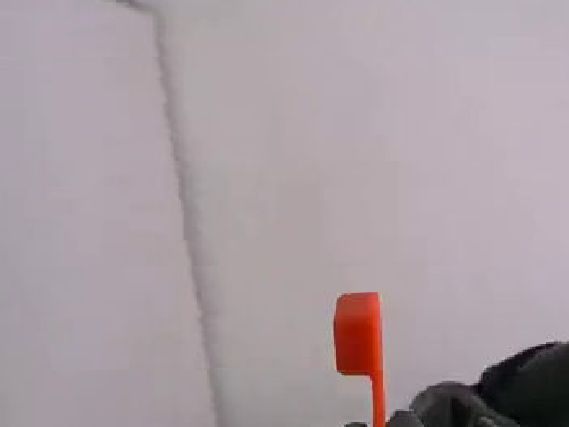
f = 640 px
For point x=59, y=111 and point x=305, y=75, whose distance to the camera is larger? point x=305, y=75
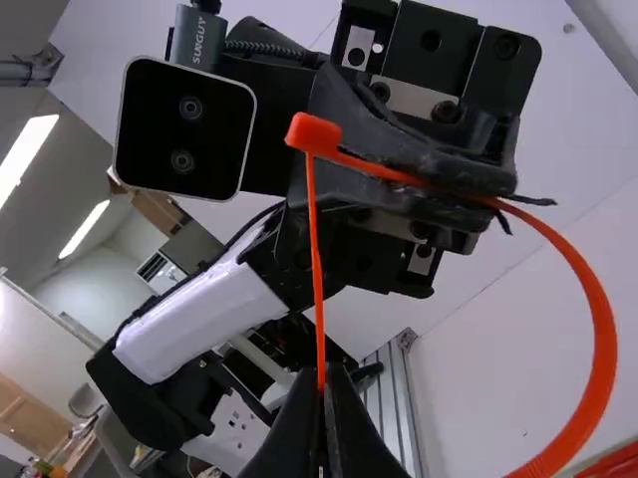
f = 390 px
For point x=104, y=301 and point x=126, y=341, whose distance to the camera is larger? point x=104, y=301
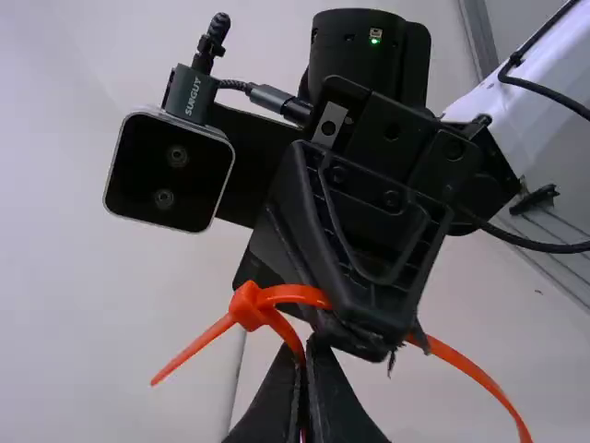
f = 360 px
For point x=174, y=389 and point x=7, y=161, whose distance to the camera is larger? point x=174, y=389
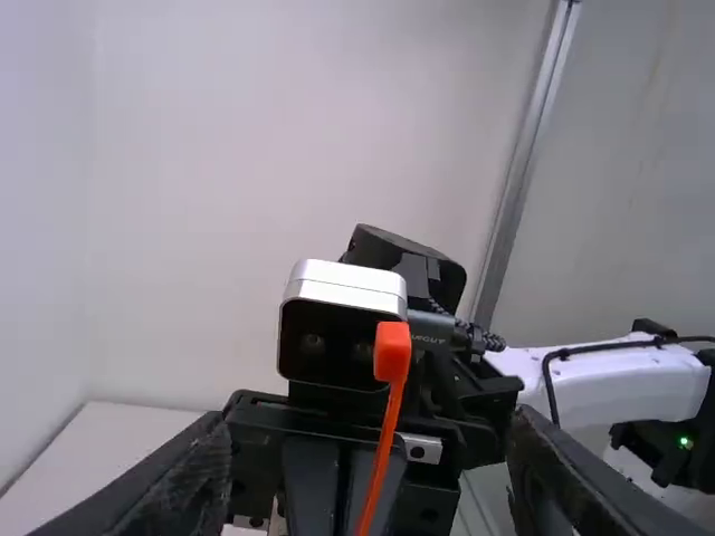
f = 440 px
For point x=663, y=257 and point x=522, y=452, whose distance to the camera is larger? point x=663, y=257
